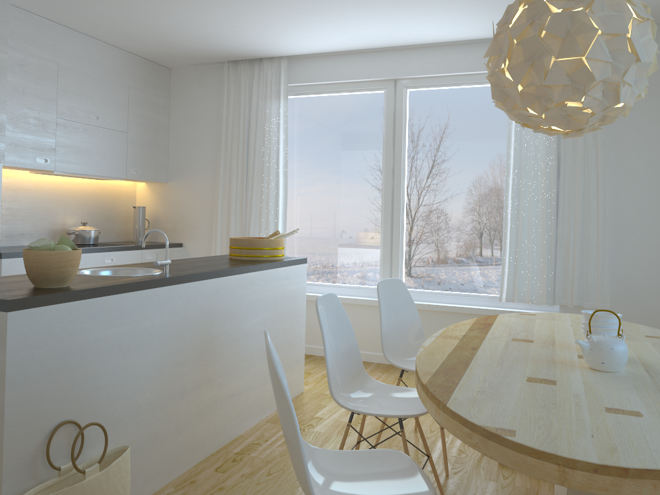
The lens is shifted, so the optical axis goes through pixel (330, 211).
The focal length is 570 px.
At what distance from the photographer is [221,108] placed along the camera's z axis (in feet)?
17.9

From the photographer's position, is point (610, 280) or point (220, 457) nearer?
point (220, 457)

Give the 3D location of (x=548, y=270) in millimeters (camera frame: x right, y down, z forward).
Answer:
(1658, 446, 4323)

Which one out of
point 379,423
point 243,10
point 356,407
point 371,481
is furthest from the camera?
point 243,10

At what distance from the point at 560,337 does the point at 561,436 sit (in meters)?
1.29

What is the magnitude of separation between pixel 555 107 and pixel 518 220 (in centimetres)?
248

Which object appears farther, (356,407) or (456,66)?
(456,66)

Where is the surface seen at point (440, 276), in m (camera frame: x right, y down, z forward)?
(0.94, 0.55, 4.84)

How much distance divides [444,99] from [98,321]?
11.6 ft

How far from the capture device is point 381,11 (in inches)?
159

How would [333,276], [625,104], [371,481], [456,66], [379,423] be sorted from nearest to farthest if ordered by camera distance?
[371,481] → [625,104] → [379,423] → [456,66] → [333,276]

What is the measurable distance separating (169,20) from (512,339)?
337 cm

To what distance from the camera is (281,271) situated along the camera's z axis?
12.1 ft

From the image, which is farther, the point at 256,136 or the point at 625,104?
the point at 256,136

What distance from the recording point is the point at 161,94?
18.5 ft

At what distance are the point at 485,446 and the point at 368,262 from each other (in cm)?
366

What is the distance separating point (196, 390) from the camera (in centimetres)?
282

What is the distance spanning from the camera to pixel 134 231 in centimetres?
561

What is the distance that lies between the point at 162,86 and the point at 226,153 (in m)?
0.98

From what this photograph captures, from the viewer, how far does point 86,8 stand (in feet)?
13.5

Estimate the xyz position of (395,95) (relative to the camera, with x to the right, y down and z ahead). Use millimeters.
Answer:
(577, -1021, 5029)

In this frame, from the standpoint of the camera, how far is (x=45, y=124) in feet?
14.3

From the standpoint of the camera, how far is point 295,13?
4.10 metres
